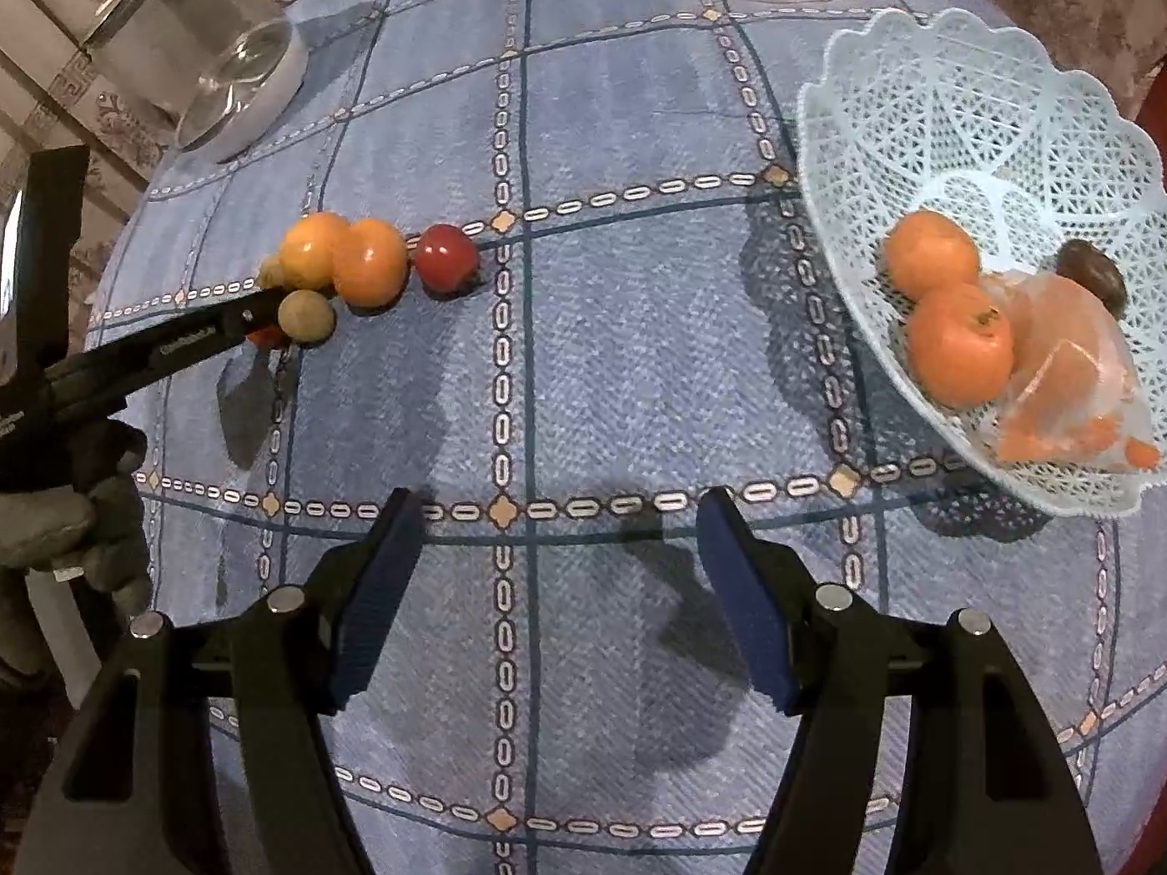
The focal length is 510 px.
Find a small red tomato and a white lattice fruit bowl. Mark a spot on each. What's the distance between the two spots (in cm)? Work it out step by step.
Small red tomato: pixel (446, 255), depth ≈ 21.0 cm
White lattice fruit bowl: pixel (952, 116), depth ≈ 16.4 cm
Difference in the image plane ≈ 24.2 cm
Depth difference = 21.0 − 16.4 = 4.6 cm
Total distance = √(difference in the image plane² + depth difference²) = √(24.2² + 4.6²) = 24.6 cm
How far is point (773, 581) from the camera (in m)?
0.079
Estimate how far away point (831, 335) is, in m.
0.172
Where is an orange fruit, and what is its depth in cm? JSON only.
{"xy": [928, 251], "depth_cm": 13.7}
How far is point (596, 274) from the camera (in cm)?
20.9
